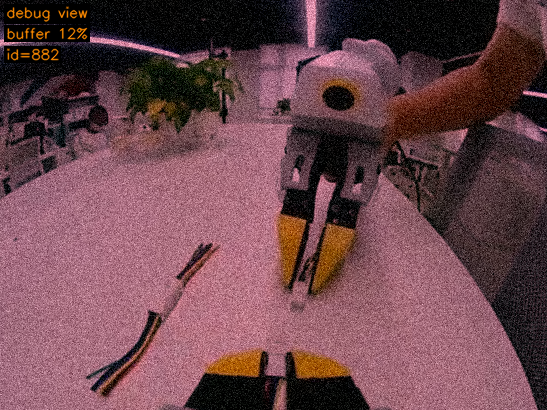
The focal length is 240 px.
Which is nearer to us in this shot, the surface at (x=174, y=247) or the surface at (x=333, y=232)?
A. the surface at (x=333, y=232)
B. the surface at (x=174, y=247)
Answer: A. the surface at (x=333, y=232)
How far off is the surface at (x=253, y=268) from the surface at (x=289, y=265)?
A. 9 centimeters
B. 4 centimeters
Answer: B. 4 centimeters
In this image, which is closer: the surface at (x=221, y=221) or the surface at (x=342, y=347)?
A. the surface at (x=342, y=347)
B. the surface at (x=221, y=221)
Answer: A. the surface at (x=342, y=347)
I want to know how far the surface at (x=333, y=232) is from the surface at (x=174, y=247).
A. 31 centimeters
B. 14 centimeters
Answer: B. 14 centimeters
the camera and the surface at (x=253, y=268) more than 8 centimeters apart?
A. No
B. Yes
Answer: B. Yes
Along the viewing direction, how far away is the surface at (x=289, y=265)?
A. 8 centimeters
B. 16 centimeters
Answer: B. 16 centimeters
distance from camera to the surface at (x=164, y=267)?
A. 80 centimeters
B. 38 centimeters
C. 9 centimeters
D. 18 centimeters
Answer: D. 18 centimeters
